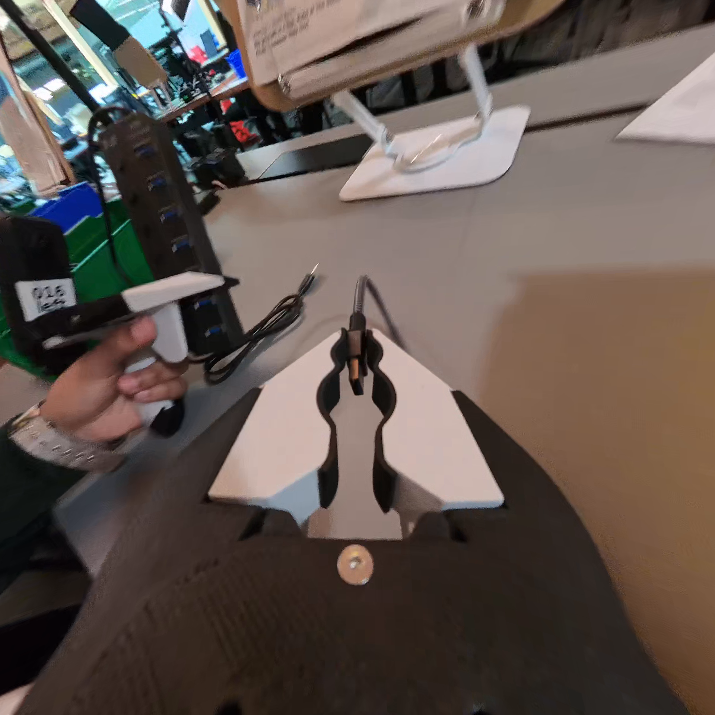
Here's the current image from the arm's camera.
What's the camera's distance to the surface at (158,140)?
20.9cm.
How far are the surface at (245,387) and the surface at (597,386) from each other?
27.4cm.
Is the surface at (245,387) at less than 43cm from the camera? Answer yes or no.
Yes.
